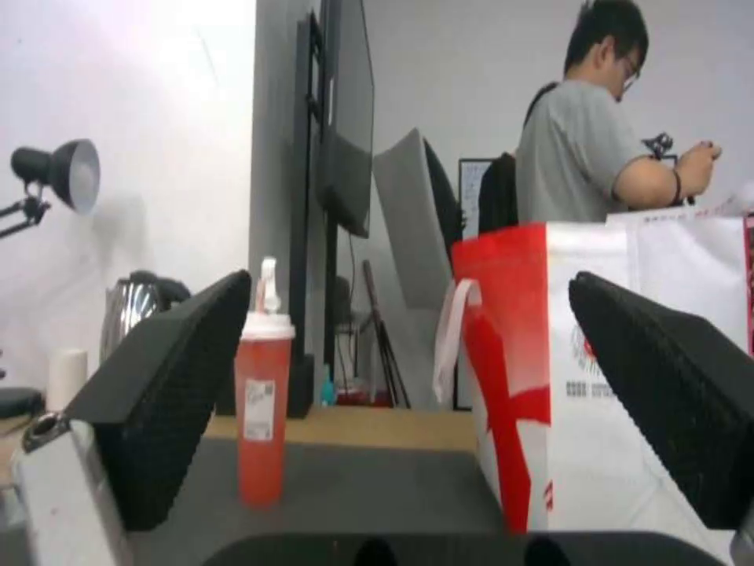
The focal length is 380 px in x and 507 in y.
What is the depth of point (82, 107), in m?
0.970
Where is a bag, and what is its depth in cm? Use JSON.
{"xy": [566, 461], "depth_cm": 37.3}
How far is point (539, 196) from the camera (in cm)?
118.2
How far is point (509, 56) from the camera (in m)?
3.110
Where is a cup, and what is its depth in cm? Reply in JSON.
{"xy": [263, 356], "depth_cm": 49.6}
